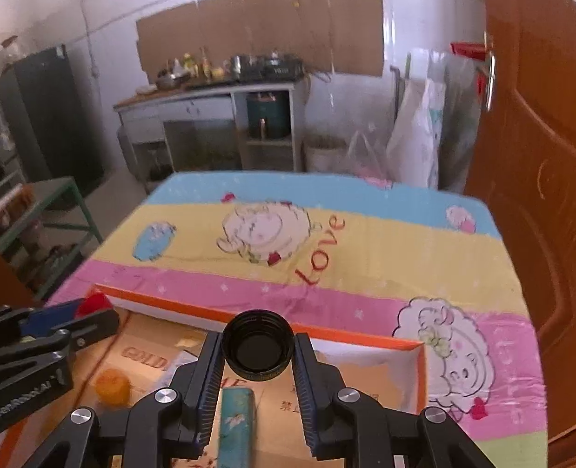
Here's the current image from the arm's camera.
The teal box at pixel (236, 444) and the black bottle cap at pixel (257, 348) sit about 9 cm from each other.
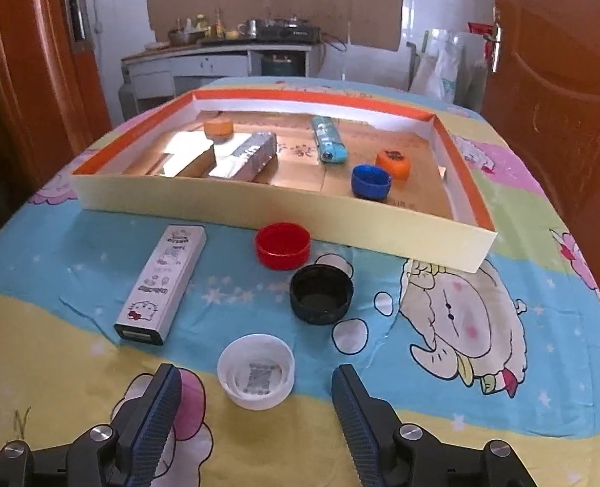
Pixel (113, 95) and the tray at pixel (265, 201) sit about 296 cm from each other.
